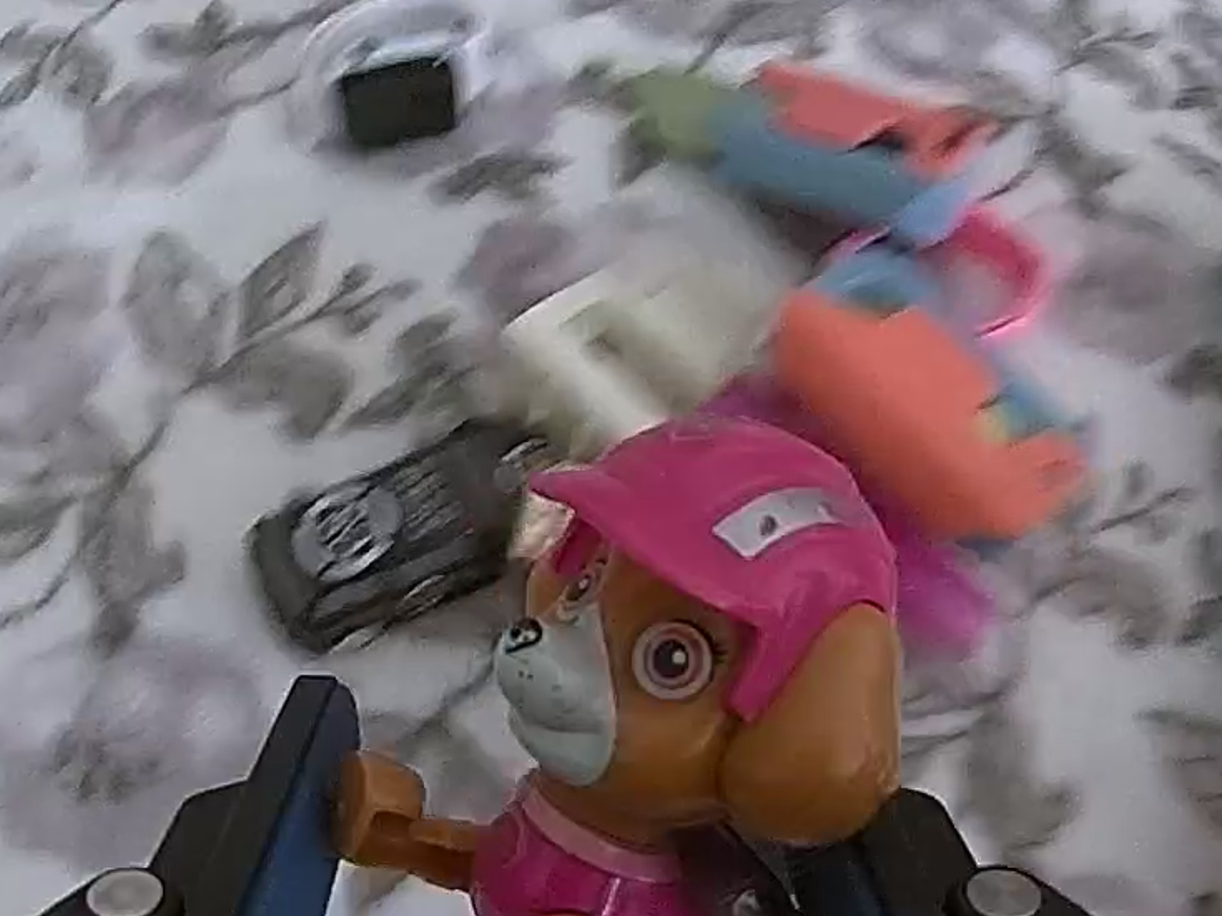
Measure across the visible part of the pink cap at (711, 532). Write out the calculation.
Actual span: about 2.5 cm
Edge pixels: (638, 434), (802, 655)
Apparent span = sqrt((802 - 638)^2 + (655 - 434)^2) = 275 px
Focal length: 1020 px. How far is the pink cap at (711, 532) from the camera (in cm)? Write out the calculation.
Depth = focal length * actual span / apparent span = 1020 * 2.5 / 275 = 9.3 cm
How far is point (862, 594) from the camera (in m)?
0.087
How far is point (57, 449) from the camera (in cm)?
24.4
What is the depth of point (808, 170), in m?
0.250
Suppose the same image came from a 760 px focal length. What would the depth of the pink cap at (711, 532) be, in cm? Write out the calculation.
Depth = focal length * actual span / apparent span = 760 * 2.5 / 275 = 6.9 cm
